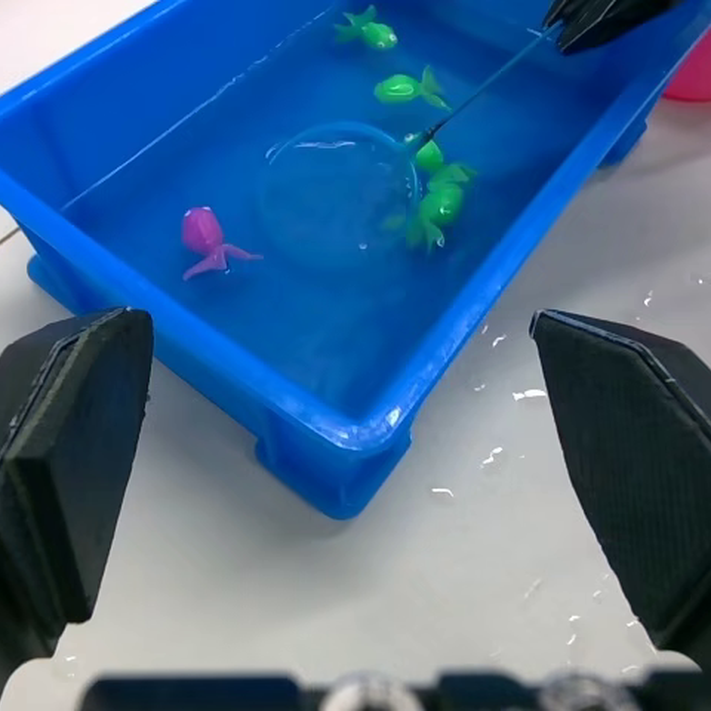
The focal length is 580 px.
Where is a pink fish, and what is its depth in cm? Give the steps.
Pixel: (203, 237)
Endpoints: (208, 207), (222, 270)
Size in the image = sqrt((222 - 208)^2 + (270 - 207)^2) = 65 px
Physical size ≈ 2.7 cm
Depth = focal length * physical size / size in the image = 580 * 2.7 / 65 = 24.1 cm
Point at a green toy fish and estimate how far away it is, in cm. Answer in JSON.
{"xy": [378, 36], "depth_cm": 31.9}
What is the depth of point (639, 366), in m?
0.072
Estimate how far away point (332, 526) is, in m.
0.225
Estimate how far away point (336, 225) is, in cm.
26.9
